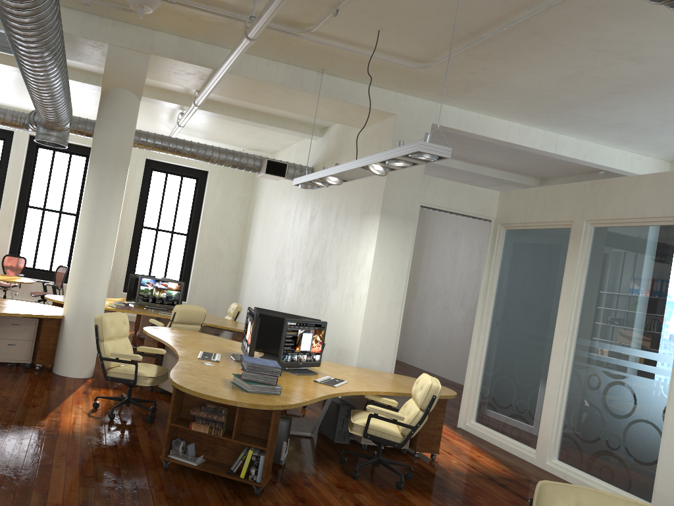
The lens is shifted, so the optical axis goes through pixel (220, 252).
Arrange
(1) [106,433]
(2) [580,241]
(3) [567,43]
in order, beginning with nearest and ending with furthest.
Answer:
1. (1) [106,433]
2. (3) [567,43]
3. (2) [580,241]

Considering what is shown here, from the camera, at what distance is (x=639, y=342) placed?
6.00 metres

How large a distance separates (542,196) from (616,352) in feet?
7.30

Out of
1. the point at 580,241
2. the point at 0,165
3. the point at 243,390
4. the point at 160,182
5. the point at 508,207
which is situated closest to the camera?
the point at 243,390

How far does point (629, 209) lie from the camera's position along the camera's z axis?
628cm

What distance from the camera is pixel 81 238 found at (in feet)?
24.3

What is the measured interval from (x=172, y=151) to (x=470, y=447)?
6.42m

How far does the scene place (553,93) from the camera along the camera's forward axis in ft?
23.3

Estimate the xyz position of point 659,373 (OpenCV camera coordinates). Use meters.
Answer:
(4.32, 1.19, 5.74)

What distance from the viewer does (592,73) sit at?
250 inches

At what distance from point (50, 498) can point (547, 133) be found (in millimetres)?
8222

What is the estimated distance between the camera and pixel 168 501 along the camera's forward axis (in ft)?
13.6

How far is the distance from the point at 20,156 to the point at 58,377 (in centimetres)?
775

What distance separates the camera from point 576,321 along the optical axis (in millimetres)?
6774

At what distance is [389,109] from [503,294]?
2989 mm

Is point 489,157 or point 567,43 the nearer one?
point 567,43

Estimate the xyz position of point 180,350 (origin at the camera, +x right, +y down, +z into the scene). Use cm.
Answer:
(-43, 104, 622)

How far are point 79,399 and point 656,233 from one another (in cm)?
632

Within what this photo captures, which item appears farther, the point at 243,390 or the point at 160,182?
the point at 160,182

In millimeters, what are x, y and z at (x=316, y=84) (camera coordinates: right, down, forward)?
(1265, -2228, 7702)

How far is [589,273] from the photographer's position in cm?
673

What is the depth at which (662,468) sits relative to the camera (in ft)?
18.0

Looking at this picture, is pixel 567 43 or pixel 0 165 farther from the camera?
pixel 0 165
